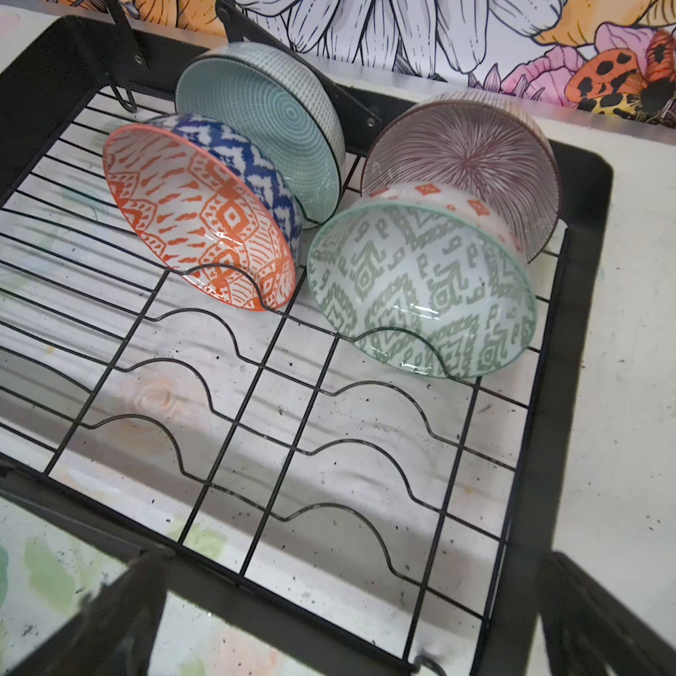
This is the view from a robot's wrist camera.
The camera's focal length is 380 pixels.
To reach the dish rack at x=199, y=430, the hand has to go left.
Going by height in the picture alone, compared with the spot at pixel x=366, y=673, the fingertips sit higher.
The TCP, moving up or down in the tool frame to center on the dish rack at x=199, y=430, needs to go 61mm down.
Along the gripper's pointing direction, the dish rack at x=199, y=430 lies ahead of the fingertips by 137mm.
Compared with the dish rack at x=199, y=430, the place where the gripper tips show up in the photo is lower.
